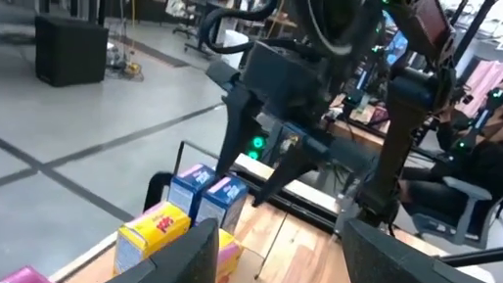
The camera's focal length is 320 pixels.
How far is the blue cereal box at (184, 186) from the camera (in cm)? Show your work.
Actual size ~ 4.6 cm
Endpoints: (172, 180), (202, 194)
Size in the image = sqrt((202 - 172)**2 + (194 - 180)**2) = 33 px
Distance from the camera = focal length * actual size / size in the image = 320 * 4.6 / 33 = 44.6 cm
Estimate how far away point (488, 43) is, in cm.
413.4
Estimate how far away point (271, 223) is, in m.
0.713
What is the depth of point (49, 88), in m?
2.883
